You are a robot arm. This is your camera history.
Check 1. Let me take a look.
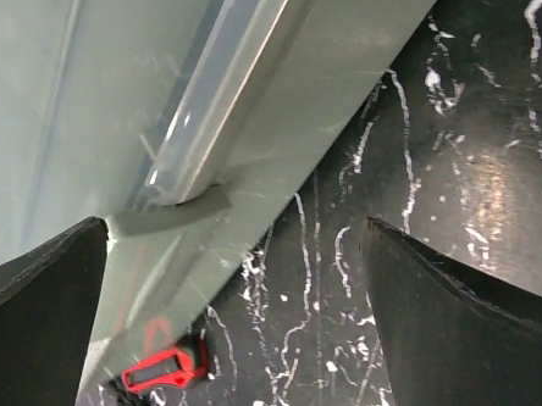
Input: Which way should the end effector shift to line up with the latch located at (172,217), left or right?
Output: left
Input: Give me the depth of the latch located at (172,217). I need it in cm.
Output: 20.1 cm
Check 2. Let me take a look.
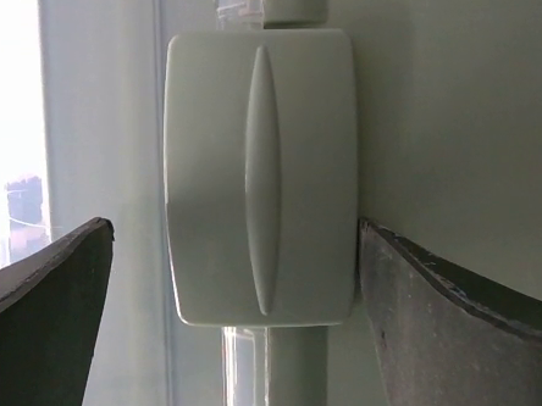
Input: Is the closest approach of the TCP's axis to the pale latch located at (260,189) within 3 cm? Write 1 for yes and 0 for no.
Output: 1
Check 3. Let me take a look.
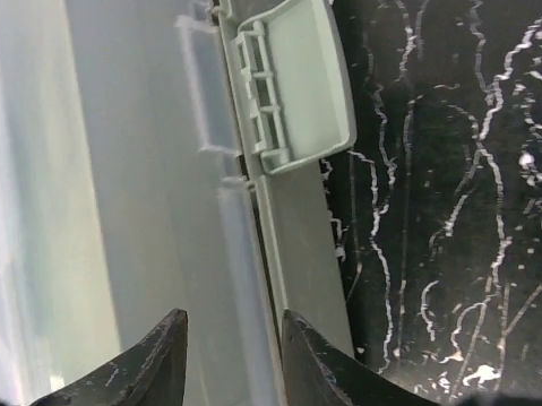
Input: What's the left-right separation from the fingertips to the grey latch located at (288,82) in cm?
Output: right by 2.8 cm
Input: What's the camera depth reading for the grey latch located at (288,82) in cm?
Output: 24.5 cm
